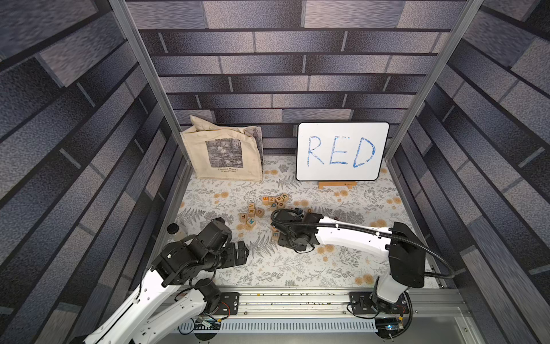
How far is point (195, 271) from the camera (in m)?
0.47
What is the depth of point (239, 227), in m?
0.95
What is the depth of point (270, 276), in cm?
82.0
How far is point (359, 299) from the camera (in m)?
0.76
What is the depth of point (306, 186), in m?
1.10
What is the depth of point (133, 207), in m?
0.80
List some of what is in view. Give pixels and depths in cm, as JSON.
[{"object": "wooden whiteboard stand", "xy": [321, 184], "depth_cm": 106.8}, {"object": "beige canvas tote bag", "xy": [214, 151], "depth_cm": 100.8}, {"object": "whiteboard with RED", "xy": [345, 150], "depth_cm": 98.4}]
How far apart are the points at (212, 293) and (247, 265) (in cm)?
20.3
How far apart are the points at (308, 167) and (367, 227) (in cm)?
54.7
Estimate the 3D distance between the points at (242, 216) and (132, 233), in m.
0.43
